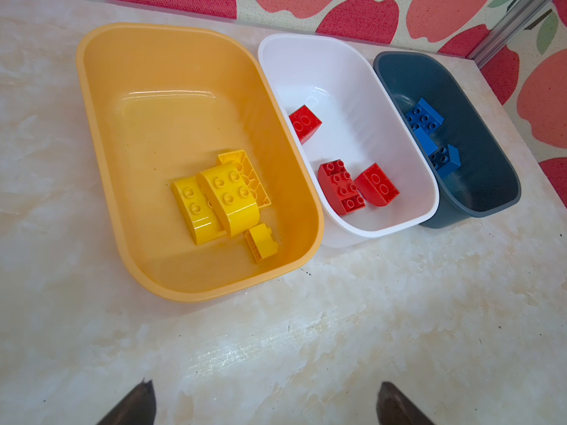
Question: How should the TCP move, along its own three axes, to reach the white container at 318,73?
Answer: right 78 mm, then up 109 mm, then forward 369 mm

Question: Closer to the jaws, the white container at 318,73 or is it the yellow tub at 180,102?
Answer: yellow tub

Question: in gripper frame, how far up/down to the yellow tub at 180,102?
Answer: up 78 mm

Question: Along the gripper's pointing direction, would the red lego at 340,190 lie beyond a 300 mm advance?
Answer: no

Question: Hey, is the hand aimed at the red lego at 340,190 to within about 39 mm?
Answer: no

